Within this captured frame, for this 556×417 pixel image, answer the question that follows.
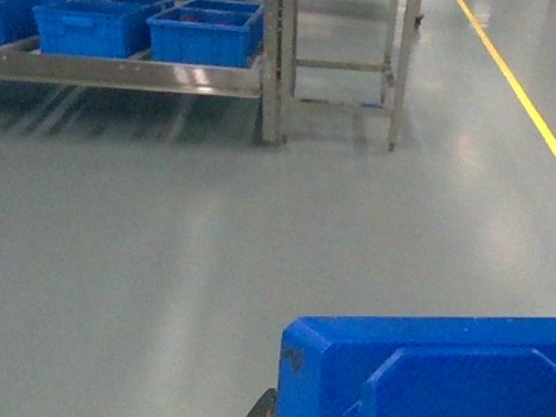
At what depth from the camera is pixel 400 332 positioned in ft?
0.251

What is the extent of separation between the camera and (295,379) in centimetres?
7.8

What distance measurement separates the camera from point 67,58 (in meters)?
2.392

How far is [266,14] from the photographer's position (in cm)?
237.6

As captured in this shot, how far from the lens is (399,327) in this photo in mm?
77

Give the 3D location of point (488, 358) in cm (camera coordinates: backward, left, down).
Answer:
(-7.4, -2.6, 1.9)

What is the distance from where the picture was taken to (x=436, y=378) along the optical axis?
0.073 metres

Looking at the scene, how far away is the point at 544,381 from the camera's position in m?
0.073

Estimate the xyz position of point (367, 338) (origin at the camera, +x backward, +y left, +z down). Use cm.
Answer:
(-7.6, -1.1, 1.6)

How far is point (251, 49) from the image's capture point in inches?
98.99

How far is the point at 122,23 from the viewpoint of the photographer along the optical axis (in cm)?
239.9
